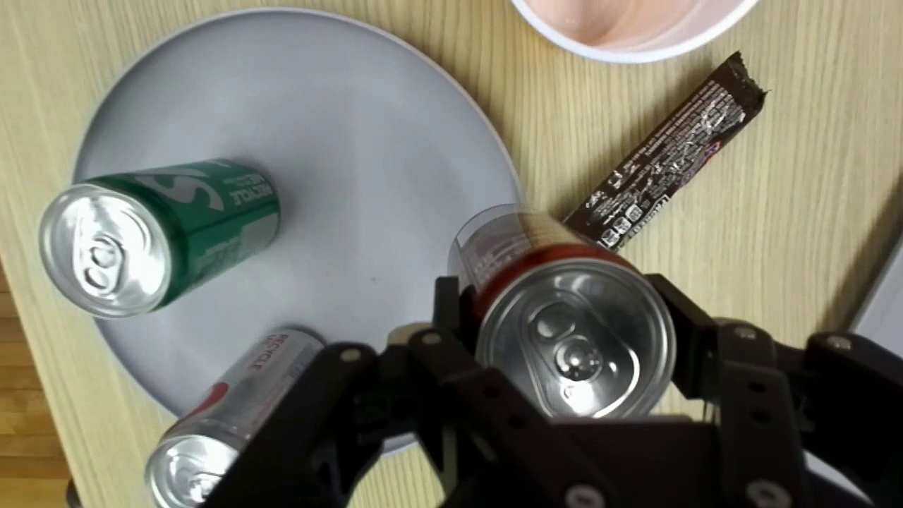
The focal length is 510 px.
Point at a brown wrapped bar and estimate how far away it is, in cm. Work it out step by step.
Position in the image: (670, 152)
Opposite edges: (649, 135), (692, 178)
Size in the image = √((692 − 649)² + (178 − 135)²) = 61 px
Actual size ≈ 3.2 cm
Distance = focal length × actual size / size in the image = 510 × 3.2 / 61 = 26.8 cm
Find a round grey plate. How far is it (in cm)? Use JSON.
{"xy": [338, 106], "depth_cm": 28.2}
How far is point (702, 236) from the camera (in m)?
0.292
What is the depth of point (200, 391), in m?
0.324
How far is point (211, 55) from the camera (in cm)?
27.8
